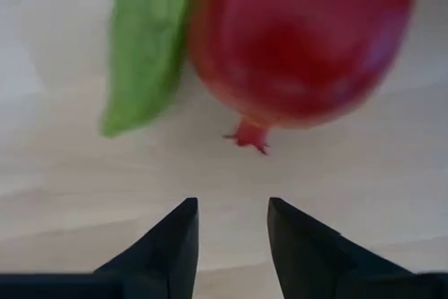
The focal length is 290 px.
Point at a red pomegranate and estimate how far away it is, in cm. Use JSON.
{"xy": [292, 57], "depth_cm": 9.2}
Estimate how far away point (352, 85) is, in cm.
9.6
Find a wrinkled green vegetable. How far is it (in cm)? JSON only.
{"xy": [148, 21], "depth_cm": 12.8}
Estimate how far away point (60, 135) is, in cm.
18.2
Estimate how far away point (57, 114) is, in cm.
17.8
